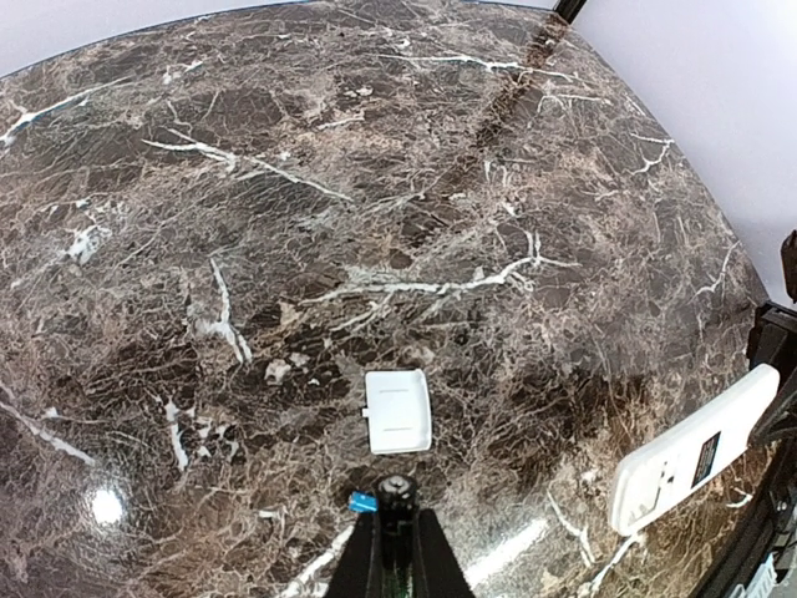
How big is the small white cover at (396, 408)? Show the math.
Physical size ≈ 4.9 cm
Opposite edges: (393, 372), (400, 453)
Size in the image = √((400 − 393)² + (453 − 372)²) = 81 px
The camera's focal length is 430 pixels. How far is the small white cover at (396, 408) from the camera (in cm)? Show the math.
Depth = focal length × physical size / size in the image = 430 × 4.9 / 81 = 26.0 cm
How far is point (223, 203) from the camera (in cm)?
27.3
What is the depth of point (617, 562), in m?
0.242
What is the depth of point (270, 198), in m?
0.283
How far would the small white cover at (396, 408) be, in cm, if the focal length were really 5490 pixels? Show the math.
Depth = focal length × physical size / size in the image = 5490 × 4.9 / 81 = 332.1 cm
